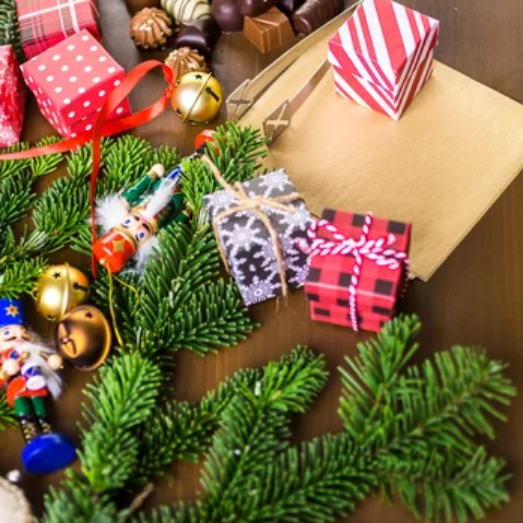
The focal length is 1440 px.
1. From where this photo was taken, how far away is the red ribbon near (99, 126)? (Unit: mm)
Close to 1001 mm.
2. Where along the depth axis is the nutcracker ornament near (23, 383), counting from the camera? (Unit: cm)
It's roughly 91.0 cm from the lens.
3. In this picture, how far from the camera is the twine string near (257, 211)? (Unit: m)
Close to 0.929 m.
